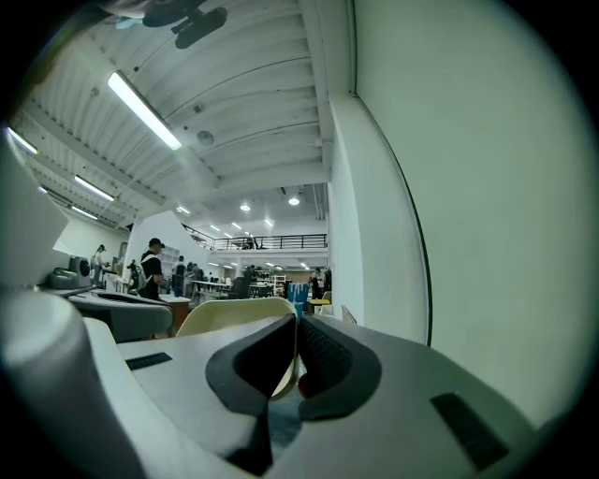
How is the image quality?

Slightly soft, with fisheye distortion and dark corners.

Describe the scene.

A gripper with dark, angled fingers is in the foreground of a large indoor workspace. Several people and work tables are further back, with a railed upper level beyond them. A plain pale wall fills much of the right side.

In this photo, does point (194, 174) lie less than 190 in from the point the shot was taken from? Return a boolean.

True

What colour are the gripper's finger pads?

The gripper's finger pads are black.

